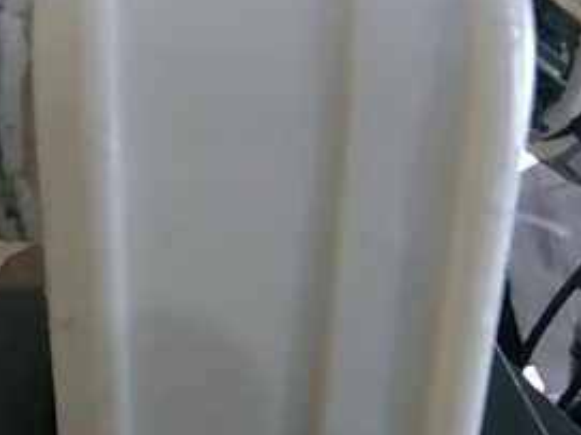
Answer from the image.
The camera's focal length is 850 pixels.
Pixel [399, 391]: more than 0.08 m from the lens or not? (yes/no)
No

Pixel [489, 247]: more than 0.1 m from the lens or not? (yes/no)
No

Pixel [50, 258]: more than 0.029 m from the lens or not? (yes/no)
Yes

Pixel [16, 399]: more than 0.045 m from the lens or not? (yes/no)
Yes

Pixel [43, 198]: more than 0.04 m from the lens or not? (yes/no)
Yes

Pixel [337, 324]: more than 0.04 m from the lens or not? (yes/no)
Yes

